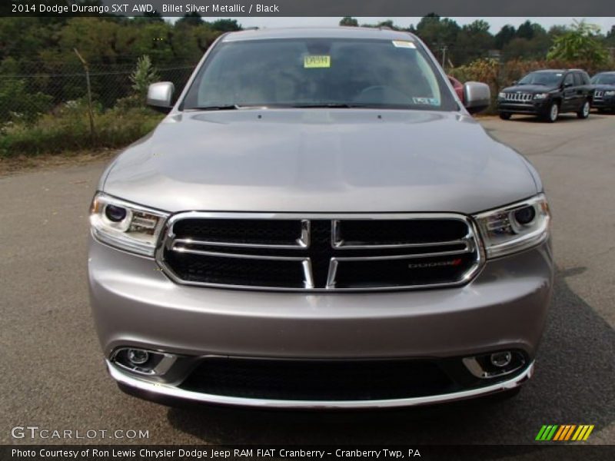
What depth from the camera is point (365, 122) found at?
2953 mm

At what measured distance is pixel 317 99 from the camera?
344cm

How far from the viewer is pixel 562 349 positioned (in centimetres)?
331

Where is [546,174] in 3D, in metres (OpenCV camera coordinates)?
(3.82, -0.89, 9.05)

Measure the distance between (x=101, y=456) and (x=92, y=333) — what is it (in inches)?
47.6

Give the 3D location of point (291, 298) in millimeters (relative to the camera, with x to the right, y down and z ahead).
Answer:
(-58, 249, 2072)

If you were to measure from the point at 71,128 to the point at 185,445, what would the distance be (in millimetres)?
9463

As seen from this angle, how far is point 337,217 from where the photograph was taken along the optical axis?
2.06 m

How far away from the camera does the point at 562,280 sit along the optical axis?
14.6 ft

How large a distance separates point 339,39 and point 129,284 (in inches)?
97.7

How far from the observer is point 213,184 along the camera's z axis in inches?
85.0

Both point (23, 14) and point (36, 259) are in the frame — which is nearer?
point (36, 259)

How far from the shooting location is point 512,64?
23500 mm

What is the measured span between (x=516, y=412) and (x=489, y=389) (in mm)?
662

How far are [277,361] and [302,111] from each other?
5.40ft

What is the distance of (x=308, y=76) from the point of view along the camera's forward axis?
362 cm

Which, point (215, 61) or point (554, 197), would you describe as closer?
point (215, 61)

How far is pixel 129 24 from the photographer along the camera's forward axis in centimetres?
5244

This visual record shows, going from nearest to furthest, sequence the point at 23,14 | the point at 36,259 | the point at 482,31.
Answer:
1. the point at 36,259
2. the point at 23,14
3. the point at 482,31

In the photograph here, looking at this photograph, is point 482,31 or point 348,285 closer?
point 348,285

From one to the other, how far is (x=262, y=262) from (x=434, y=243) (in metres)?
0.65

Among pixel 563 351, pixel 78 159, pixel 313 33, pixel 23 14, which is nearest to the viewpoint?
pixel 563 351

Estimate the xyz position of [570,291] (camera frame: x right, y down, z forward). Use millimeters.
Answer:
(1960, 455, 4215)
